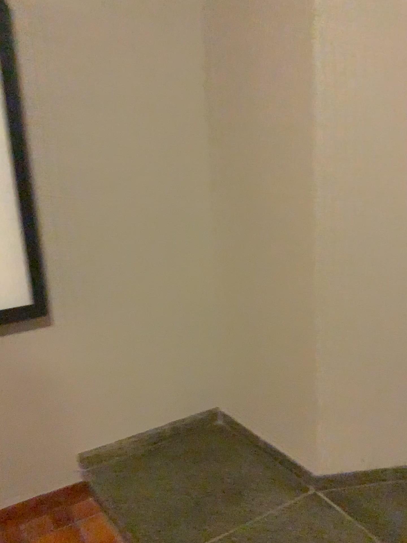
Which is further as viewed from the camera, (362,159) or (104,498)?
(104,498)

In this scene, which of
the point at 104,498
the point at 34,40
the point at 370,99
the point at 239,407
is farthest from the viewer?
the point at 239,407

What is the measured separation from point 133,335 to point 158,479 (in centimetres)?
60

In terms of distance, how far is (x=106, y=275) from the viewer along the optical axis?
1.89m

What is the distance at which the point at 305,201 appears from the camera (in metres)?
1.58

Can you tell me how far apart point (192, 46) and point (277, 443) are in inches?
66.9

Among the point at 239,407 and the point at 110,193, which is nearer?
the point at 110,193

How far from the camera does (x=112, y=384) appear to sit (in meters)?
1.99

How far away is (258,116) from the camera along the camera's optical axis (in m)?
1.65

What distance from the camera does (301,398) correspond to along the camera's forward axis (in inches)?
69.7

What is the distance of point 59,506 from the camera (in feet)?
6.20

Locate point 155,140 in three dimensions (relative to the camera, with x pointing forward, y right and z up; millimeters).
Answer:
(1886, -200, 524)

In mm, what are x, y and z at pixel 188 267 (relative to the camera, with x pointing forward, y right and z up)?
(2049, -63, -8)

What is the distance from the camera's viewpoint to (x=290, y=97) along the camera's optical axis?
5.04 feet

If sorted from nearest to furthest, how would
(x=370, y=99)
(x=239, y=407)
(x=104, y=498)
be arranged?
(x=370, y=99) < (x=104, y=498) < (x=239, y=407)

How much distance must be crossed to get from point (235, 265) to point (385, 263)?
66cm

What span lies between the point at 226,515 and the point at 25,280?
1.15 m

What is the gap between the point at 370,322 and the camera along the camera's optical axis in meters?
1.63

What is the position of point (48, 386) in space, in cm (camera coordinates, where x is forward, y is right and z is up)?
(185, -63, -49)

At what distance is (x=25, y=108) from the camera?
1.62 m

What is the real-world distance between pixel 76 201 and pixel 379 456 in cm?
155

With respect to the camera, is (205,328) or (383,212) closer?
(383,212)

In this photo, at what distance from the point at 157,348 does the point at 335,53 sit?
1.38m
